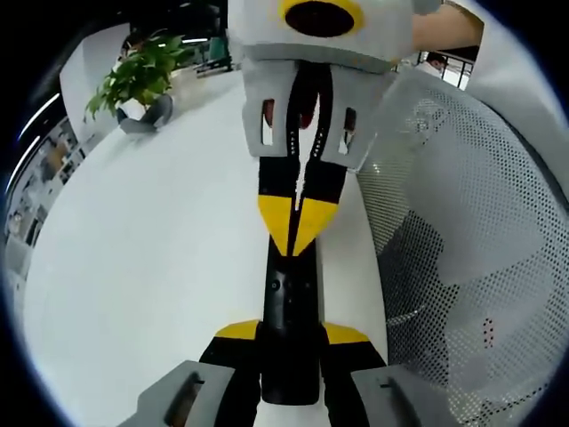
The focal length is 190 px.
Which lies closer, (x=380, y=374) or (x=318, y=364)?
(x=380, y=374)

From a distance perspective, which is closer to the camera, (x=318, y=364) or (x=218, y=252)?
(x=318, y=364)

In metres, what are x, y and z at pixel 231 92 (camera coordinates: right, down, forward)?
(-0.211, -0.452, 0.481)

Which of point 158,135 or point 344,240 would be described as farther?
point 158,135

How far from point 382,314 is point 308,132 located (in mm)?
276

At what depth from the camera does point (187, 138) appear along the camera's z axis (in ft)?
0.964

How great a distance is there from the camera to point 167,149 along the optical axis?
0.907 feet

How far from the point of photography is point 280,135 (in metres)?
0.096

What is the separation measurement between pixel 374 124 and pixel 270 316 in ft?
0.458

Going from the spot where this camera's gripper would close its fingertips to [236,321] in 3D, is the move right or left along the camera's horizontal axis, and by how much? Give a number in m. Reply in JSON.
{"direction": "left", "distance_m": 0.042}

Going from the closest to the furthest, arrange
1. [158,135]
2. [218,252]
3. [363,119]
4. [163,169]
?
[363,119] < [218,252] < [163,169] < [158,135]

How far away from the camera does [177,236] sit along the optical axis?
167 mm

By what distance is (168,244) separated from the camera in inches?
6.36

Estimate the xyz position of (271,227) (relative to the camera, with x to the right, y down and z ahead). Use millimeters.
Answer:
(-15, -1, 121)

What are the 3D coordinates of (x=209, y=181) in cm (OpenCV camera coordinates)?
(-10.6, -5.8, 21.2)

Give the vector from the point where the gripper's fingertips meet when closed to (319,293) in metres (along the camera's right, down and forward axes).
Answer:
(0.022, -0.001, 0.014)

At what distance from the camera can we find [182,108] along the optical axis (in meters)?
0.401

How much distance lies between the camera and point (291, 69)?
0.076 m

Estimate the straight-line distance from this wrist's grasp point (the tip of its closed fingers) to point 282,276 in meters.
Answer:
0.020

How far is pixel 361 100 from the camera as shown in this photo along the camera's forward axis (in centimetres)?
8.2

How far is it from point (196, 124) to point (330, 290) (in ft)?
1.387

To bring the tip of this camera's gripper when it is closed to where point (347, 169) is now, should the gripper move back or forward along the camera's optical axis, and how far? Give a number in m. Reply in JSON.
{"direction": "back", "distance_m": 0.019}

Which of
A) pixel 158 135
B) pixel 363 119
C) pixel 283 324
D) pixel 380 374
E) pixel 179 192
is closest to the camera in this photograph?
pixel 380 374

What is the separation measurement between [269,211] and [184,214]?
12.6 centimetres

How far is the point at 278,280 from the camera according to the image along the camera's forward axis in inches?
5.25

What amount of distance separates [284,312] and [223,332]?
48mm

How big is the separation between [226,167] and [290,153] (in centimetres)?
15.7
